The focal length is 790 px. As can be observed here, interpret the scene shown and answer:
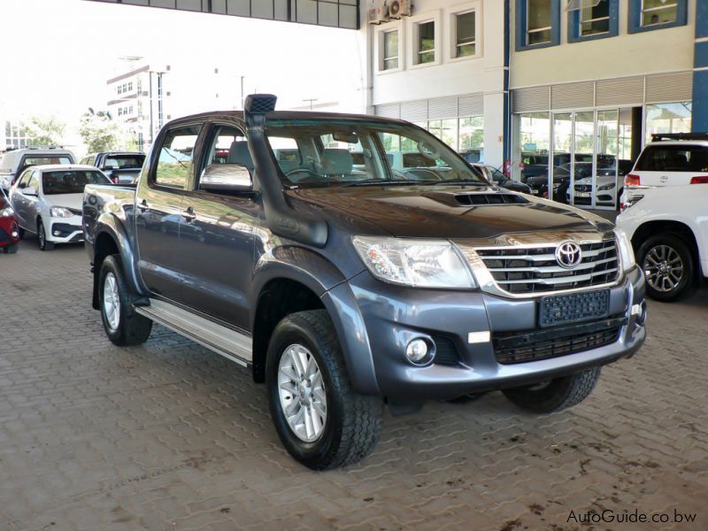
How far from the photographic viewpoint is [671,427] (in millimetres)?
4777

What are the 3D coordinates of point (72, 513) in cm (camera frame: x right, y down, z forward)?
(-131, 115, 366)

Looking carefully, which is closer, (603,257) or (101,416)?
(603,257)

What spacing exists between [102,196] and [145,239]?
1.16 metres

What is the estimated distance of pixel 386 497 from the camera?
3830 millimetres

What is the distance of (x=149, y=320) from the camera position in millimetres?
6762

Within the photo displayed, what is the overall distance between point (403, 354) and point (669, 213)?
615cm

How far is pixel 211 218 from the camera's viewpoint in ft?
16.4

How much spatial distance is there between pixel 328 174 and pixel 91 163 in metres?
21.8

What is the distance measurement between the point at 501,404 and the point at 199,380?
223 cm

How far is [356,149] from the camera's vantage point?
5.15 m

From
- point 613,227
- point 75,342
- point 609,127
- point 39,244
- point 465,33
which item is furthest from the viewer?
point 465,33

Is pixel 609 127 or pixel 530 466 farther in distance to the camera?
pixel 609 127

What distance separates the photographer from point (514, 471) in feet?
13.6

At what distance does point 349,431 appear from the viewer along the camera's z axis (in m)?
3.89

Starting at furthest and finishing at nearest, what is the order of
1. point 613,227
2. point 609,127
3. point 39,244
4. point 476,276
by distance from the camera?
point 609,127 → point 39,244 → point 613,227 → point 476,276

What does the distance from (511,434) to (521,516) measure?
3.65 ft

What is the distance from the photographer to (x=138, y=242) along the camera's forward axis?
6.19 m

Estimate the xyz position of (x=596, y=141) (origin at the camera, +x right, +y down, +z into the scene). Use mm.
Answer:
(7164, -3680, 23328)

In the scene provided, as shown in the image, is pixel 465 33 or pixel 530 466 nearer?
pixel 530 466

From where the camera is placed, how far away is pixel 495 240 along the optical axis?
3771 millimetres

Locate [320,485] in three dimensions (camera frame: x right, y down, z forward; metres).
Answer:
(-0.17, 1.11, 3.97)

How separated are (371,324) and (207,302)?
1.82 meters
